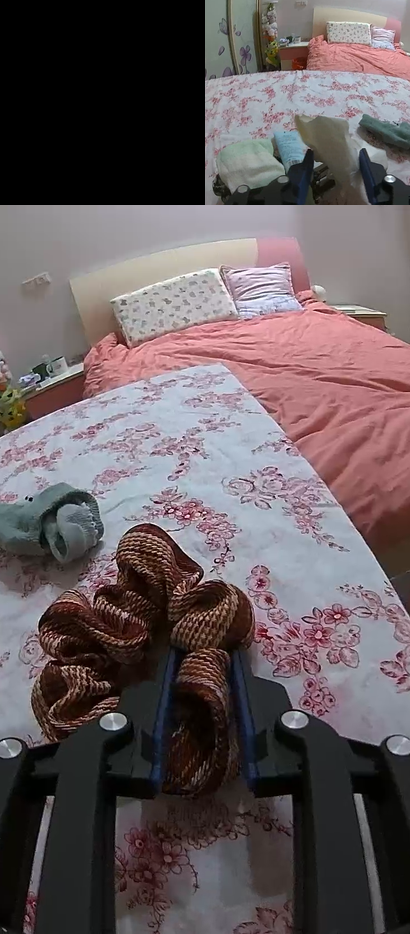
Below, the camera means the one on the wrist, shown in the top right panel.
**How far off is the spot at pixel (251, 163) from whoever took this picture?**
Around 0.115 m.

**Give me the depth of the floral tabletop seen at (224, 108).**
Around 0.281 m.

**Estimate the camera's range to the spot at pixel (253, 26).**
Around 1.764 m.

**From this vantage point, how far off is the spot at pixel (392, 195)?**
Around 0.048 m.

**So is the spot at pixel (244, 157) further from the camera than 0.19 m, would you say? Reply YES or NO.**
NO.

